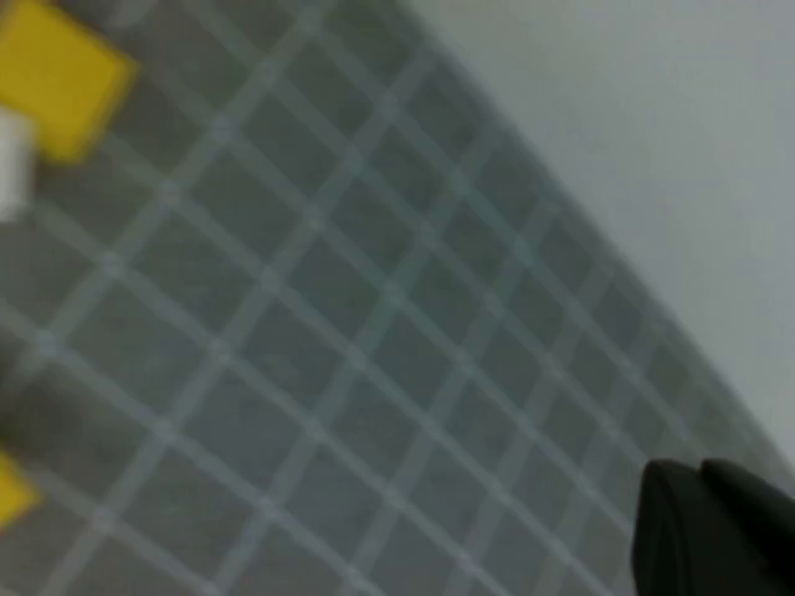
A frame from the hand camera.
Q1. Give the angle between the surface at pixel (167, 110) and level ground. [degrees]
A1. about 0 degrees

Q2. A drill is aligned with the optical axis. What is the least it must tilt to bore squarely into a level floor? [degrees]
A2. about 38 degrees

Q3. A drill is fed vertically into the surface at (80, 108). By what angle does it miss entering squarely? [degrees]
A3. about 4 degrees

